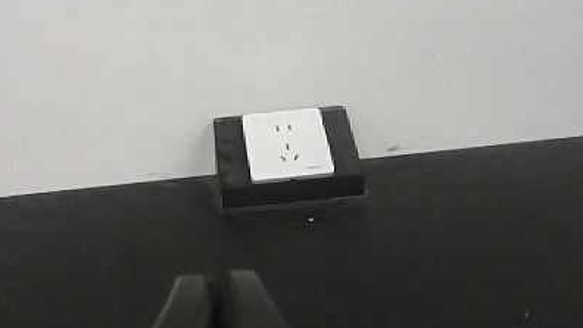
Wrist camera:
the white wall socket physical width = 8.5 cm
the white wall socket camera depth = 75.7 cm
